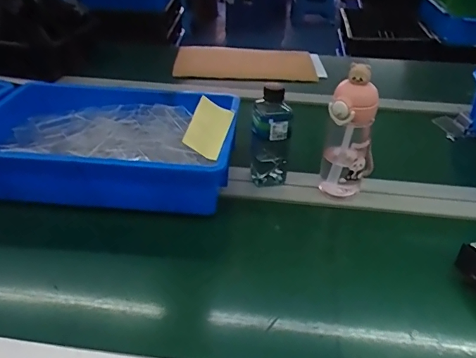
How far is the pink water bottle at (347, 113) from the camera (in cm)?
64.5
